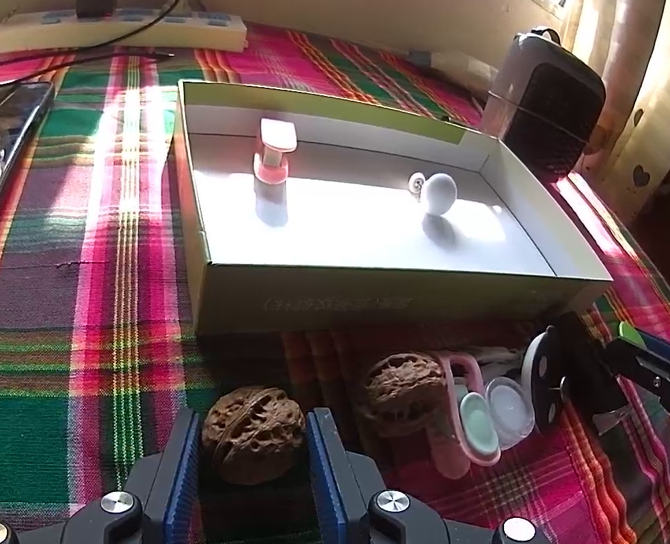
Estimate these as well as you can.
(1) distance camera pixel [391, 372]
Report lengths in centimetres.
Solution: 13.0 centimetres
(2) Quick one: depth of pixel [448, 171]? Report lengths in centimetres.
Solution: 30.5 centimetres
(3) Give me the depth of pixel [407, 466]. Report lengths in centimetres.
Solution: 13.5 centimetres
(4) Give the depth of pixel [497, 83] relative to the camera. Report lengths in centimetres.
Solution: 33.9 centimetres
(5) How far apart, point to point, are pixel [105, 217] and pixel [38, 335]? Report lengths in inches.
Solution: 2.7 inches
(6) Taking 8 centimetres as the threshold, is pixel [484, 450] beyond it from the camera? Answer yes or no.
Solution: Yes
